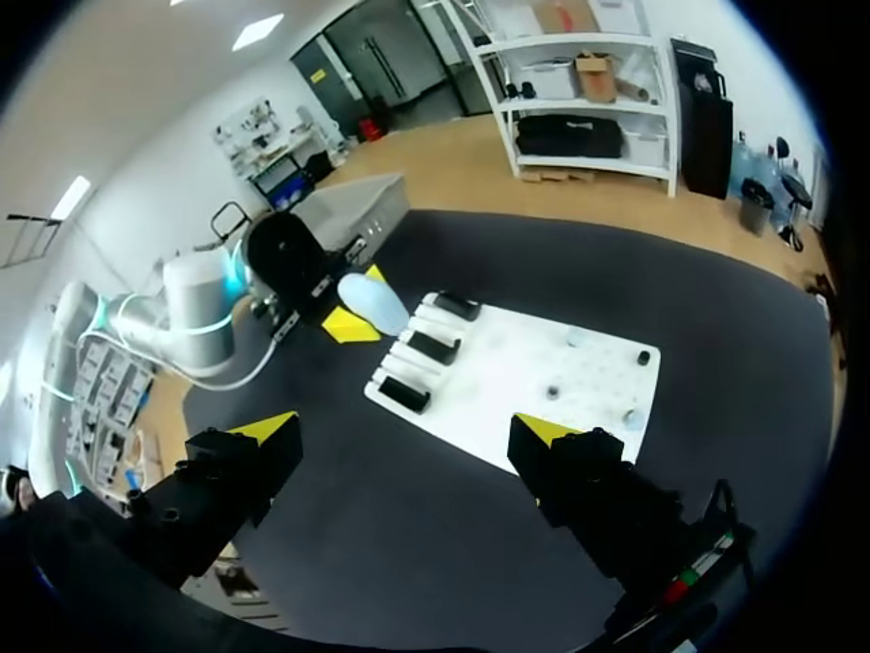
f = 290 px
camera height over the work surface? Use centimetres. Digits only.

27

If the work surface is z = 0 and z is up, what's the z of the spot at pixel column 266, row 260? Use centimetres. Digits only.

19

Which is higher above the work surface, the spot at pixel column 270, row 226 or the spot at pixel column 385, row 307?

spot at pixel column 270, row 226

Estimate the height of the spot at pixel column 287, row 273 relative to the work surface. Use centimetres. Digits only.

16

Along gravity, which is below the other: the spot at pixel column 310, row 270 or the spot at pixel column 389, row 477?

spot at pixel column 389, row 477

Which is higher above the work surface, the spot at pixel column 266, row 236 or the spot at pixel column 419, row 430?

spot at pixel column 266, row 236

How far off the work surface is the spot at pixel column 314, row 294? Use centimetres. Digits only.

13

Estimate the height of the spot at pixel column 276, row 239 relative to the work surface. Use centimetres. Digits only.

19

